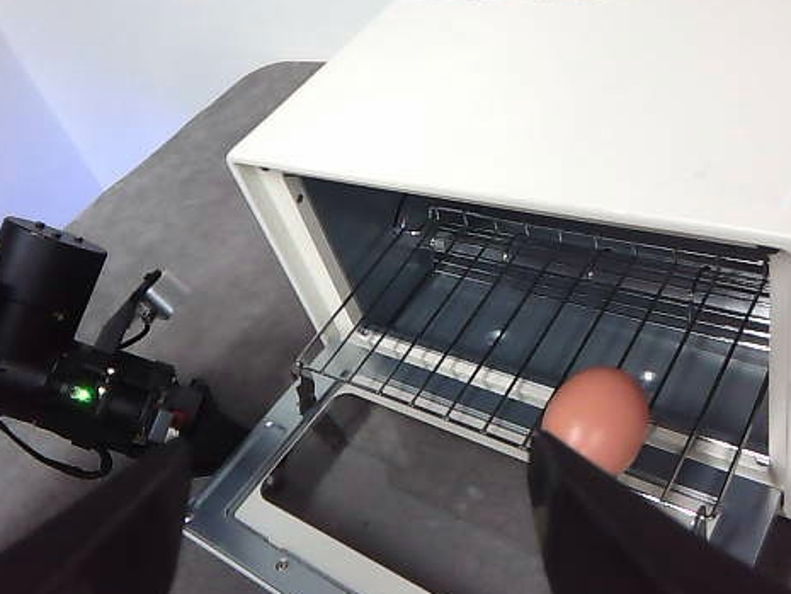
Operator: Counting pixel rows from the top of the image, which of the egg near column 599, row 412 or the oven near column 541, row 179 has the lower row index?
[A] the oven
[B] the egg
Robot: A
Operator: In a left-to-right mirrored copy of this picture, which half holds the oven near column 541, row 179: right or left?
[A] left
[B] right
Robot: A
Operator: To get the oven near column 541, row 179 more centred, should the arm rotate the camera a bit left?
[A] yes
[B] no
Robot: B
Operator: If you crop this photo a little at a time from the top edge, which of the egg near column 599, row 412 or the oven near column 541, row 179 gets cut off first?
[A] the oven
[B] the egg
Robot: A
